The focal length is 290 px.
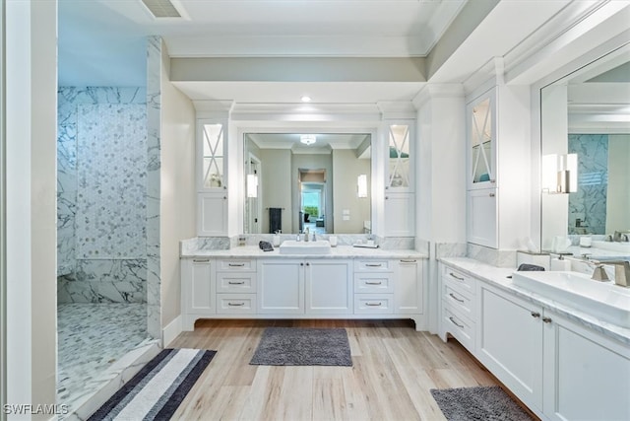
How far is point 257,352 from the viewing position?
262 centimetres

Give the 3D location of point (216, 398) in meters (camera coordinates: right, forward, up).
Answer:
(-0.69, 2.01, -1.30)

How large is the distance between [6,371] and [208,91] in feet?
8.98

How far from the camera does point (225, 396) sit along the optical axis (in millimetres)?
2027

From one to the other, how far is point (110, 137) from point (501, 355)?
4656 millimetres

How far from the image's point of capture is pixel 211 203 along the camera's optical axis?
344 cm

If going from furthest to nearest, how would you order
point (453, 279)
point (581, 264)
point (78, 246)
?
point (78, 246), point (453, 279), point (581, 264)

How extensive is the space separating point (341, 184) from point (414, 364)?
218 centimetres

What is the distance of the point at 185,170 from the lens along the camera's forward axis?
3184 millimetres

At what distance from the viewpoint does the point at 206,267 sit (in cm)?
315

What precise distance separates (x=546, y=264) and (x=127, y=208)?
4.47m

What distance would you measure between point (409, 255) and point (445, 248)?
369mm

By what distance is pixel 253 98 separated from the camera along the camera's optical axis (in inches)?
129

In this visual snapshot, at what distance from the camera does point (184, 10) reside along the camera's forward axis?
2408 millimetres

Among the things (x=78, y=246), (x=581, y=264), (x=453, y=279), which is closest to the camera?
(x=581, y=264)

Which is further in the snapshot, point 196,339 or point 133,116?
point 133,116

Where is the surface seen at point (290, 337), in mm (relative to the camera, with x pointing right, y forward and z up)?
(-241, 2896, -1270)

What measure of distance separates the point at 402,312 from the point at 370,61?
259 cm

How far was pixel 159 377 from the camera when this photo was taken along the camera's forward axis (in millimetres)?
2240

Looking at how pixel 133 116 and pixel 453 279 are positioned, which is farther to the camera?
pixel 133 116

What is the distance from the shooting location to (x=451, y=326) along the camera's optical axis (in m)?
2.75

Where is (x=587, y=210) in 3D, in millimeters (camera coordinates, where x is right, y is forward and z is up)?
(1948, 2072, 0)
